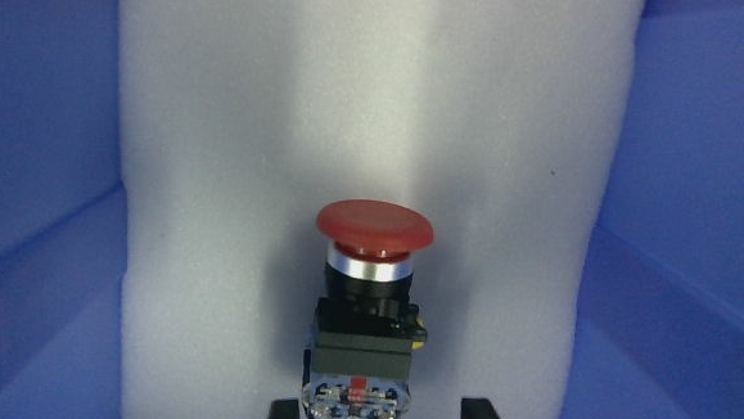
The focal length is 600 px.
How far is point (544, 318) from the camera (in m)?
0.230
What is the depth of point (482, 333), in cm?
23.1
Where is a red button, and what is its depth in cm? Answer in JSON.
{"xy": [374, 230], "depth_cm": 19.1}
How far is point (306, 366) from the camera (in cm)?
20.8
